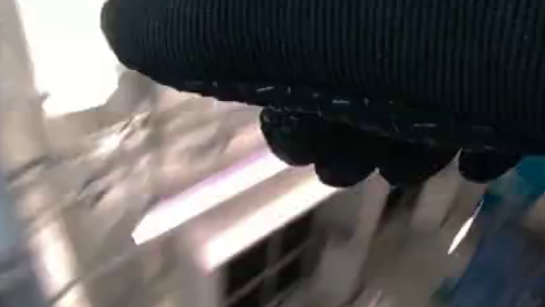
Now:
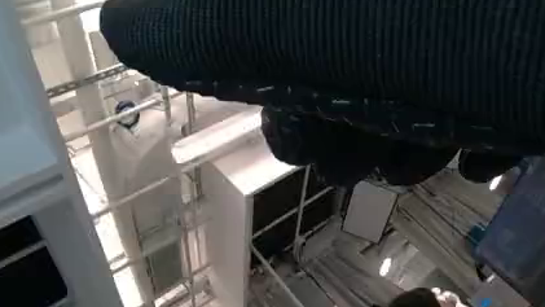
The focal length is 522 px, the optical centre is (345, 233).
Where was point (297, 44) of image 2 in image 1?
on the gripper
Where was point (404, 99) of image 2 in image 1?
on the gripper
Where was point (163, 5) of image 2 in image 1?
on the gripper
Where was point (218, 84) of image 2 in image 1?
on the gripper
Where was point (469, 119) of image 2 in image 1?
on the gripper
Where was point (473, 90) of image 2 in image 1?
on the gripper
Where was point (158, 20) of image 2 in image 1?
on the gripper
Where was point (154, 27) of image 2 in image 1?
on the gripper
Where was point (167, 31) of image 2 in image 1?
on the gripper
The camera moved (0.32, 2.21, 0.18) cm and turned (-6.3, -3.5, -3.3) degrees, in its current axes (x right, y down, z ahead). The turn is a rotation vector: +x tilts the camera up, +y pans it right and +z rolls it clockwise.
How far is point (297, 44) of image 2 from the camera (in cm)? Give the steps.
Match in image 1: it moves with the camera, so can't triangulate
Estimated depth ~ 7.2 cm
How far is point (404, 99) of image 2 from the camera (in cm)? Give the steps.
Match in image 1: it moves with the camera, so can't triangulate
Estimated depth ~ 6.8 cm
